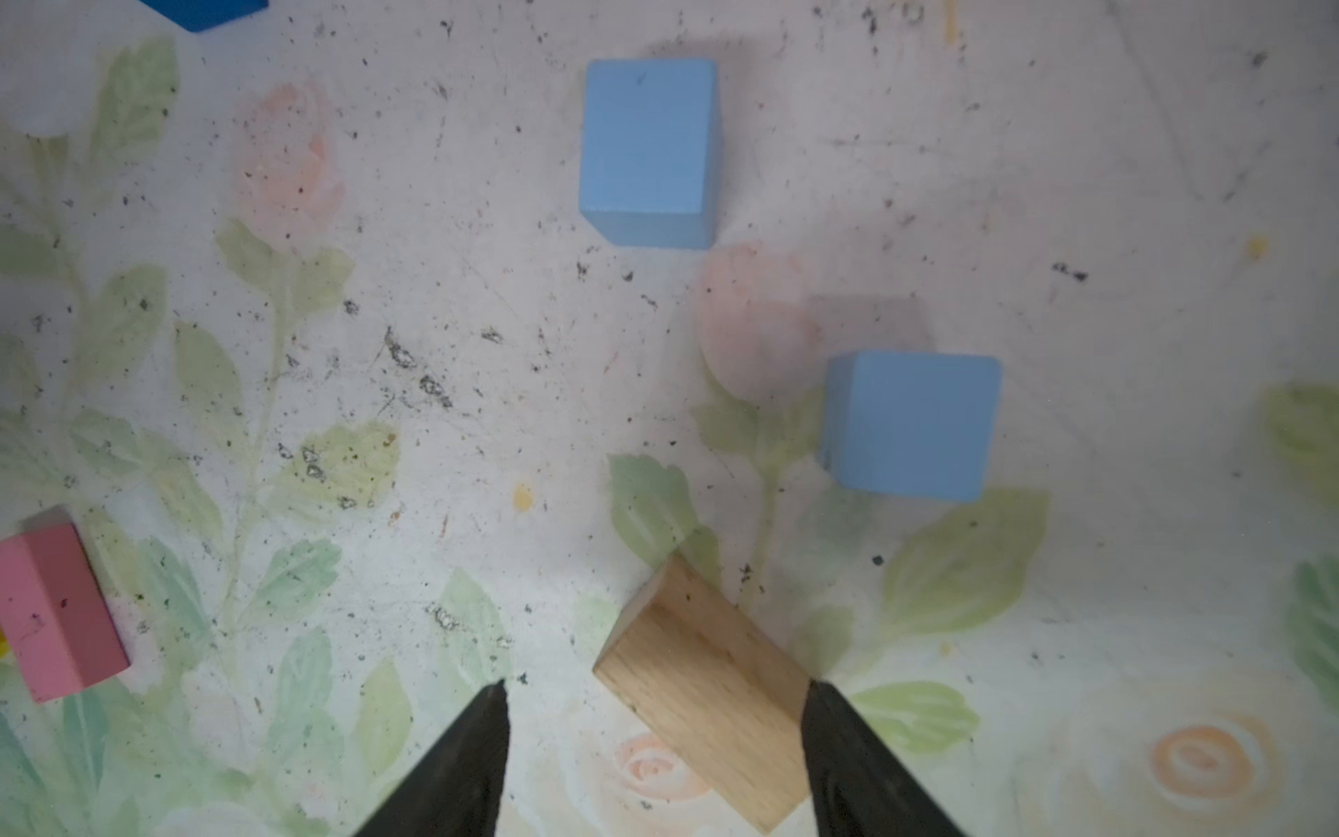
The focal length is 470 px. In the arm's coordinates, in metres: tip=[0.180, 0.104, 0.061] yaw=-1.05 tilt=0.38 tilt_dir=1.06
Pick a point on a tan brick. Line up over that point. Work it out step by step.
Tan brick: at (706, 703)
Spot straight below the gripper: (673, 635)
Gap right in the picture ≈ 0.008 m
Gap up in the picture ≈ -0.018 m
Picture right, in the arm's axes = (cos(yaw), sin(yaw)) = (cos(-1.05), sin(-1.05)) = (0.498, -0.867)
Picture up, in the arm's axes = (-sin(yaw), cos(yaw)) = (0.867, 0.498)
Move = gap right × picture right + gap up × picture up = 0.008 × (0.498, -0.867) + (-0.018) × (0.867, 0.498) = (-0.012, -0.016) m
New position = tip + move = (0.180, 0.104) + (-0.012, -0.016) = (0.168, 0.088) m
Length of the move = √((-0.012)² + (-0.016)²) = 0.02000 m
Already lined up (within 0.02 m)? 0.02000 ≥ 0.02, so no
